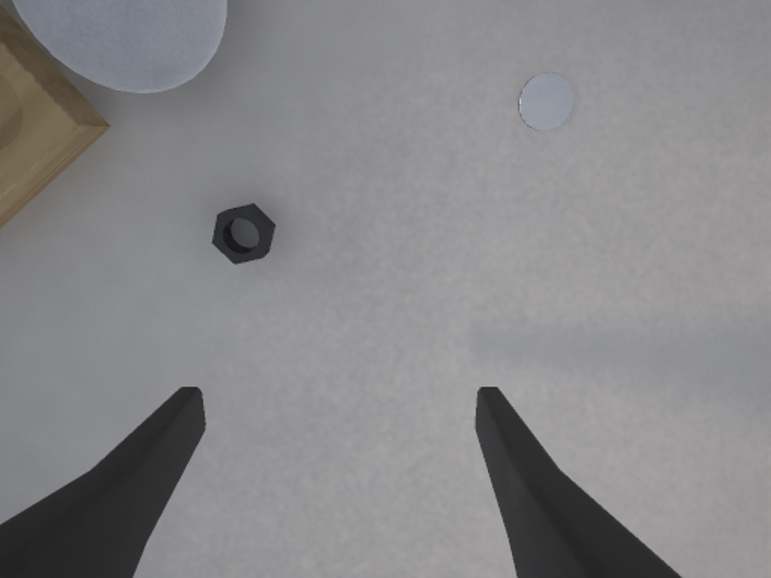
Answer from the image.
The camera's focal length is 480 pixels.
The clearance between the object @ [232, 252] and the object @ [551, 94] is 9.8 centimetres.
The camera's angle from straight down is 18 deg.
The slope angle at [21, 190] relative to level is 89 deg.
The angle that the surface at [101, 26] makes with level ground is 33 deg.
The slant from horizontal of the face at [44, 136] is 0 deg.
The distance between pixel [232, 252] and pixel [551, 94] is 12.7 centimetres.
